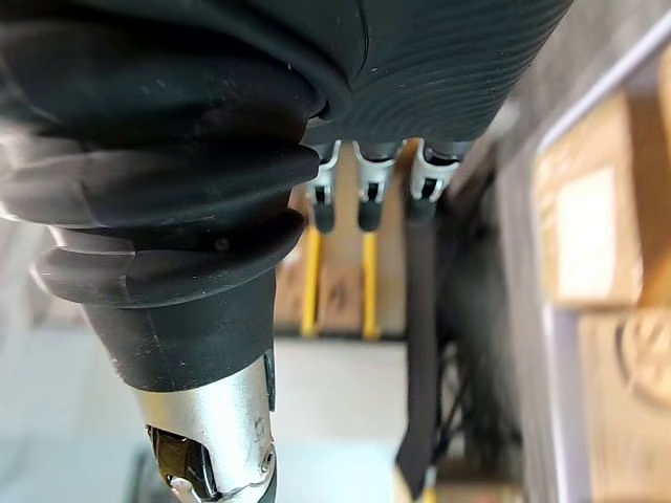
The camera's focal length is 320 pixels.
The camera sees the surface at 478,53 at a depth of 6.3 cm.
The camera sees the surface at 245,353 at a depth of 7.7 cm.
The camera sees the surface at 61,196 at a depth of 4.8 cm.
